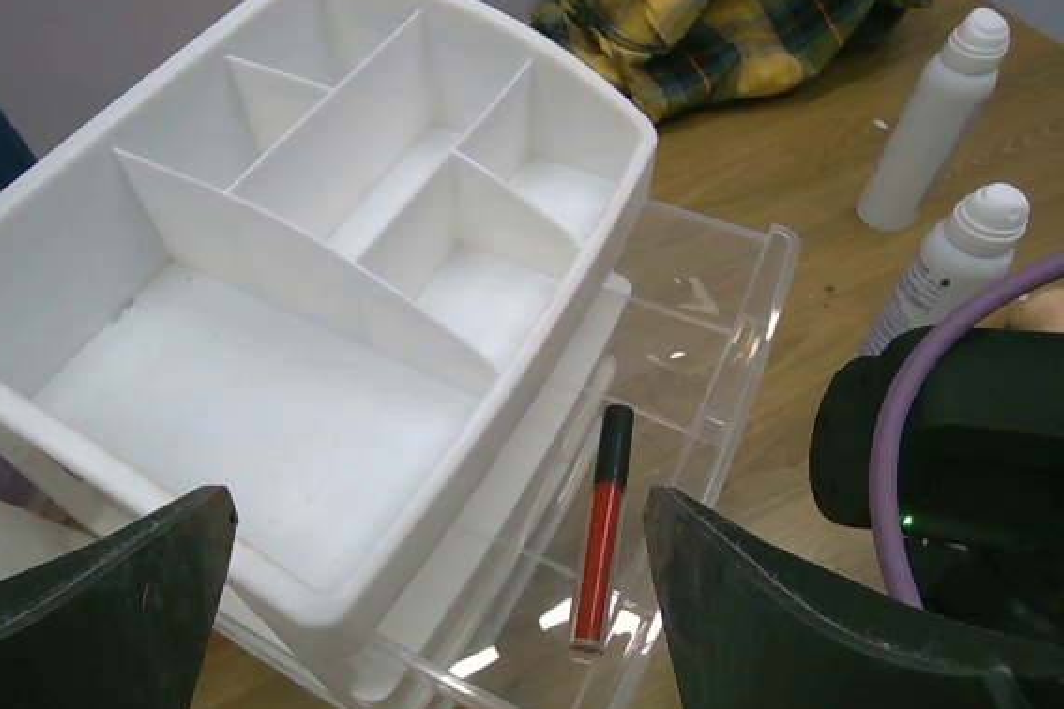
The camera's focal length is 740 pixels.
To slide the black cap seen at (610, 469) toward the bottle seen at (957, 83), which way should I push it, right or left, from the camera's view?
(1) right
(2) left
(1)

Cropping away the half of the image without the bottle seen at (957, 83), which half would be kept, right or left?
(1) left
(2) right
(2)

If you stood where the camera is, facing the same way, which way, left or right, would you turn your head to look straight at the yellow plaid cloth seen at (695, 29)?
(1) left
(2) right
(2)

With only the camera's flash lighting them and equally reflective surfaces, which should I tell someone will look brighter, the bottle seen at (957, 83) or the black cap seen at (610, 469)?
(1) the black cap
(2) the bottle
(1)

